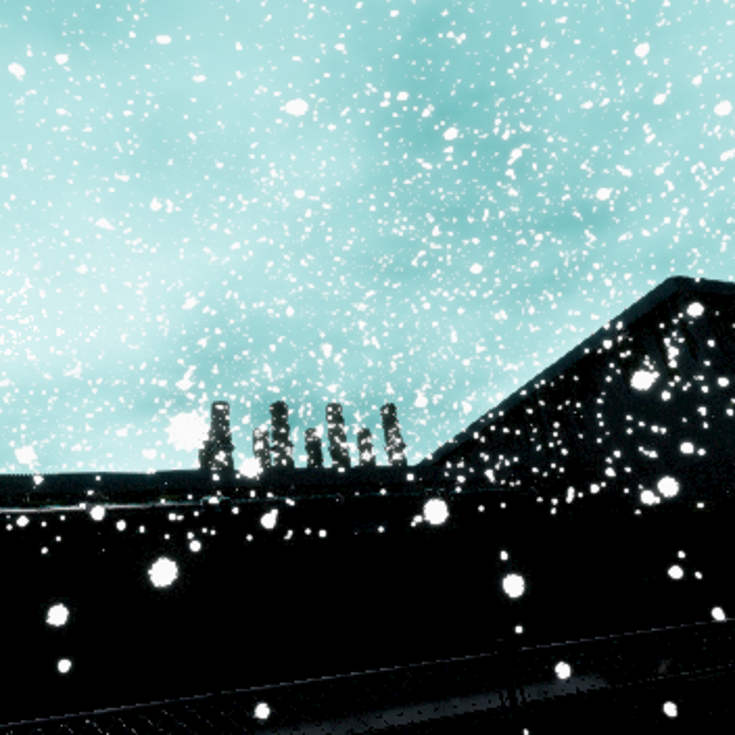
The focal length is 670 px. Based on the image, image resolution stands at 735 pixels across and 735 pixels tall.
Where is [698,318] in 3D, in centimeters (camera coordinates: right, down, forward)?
(1438, -228, 2936)

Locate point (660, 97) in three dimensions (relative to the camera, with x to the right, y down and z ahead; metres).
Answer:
(4.19, -3.89, 9.31)

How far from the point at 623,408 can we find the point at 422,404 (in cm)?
2640

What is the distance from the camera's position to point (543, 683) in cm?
1092

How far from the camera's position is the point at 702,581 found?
515 inches

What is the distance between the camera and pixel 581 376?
35.9 meters

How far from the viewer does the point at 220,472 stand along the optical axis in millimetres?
27935

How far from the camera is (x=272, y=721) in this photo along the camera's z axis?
30.5ft

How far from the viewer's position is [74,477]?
2563 centimetres

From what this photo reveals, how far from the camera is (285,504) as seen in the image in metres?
27.8

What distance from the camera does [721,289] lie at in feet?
99.0

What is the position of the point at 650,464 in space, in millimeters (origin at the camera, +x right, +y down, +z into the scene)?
(13075, 4306, 31841)

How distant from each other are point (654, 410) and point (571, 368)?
4.97 metres

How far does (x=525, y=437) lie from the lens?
40193 mm

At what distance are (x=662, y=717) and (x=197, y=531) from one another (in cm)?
1808

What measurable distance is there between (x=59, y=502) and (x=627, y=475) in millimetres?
25332

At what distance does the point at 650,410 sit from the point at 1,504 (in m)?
27.8
